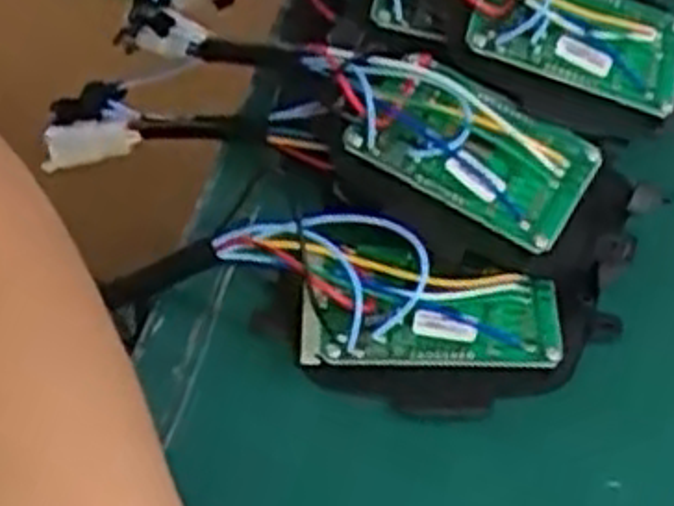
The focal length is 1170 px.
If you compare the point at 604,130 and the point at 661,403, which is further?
the point at 604,130

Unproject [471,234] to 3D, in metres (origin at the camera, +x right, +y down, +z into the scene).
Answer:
(0.044, -0.006, 0.377)

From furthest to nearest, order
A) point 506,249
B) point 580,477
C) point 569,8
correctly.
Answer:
point 569,8
point 506,249
point 580,477

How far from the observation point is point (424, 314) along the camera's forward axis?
370mm

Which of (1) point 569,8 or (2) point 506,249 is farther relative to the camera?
(1) point 569,8

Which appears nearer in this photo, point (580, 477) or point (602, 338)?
point (580, 477)

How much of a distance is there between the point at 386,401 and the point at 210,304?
0.220 ft

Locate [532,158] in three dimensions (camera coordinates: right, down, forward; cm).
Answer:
(6.4, -3.1, 38.1)

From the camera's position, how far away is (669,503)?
334 millimetres

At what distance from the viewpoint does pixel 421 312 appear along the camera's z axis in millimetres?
370

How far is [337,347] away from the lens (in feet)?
1.192

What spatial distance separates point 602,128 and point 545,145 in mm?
24

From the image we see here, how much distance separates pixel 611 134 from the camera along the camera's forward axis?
1.296ft

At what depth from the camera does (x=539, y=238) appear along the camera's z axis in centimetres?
36.8

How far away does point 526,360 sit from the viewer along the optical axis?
36.5 centimetres

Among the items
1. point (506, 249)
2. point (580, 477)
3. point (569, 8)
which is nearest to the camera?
point (580, 477)

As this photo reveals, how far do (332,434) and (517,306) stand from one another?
2.88 inches

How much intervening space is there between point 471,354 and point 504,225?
43mm

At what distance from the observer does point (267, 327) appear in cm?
37.9

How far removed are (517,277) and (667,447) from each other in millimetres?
73

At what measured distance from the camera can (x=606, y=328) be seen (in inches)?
14.83

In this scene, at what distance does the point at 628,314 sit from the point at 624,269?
15mm

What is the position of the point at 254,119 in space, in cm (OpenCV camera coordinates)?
(-3.0, -4.9, 43.6)
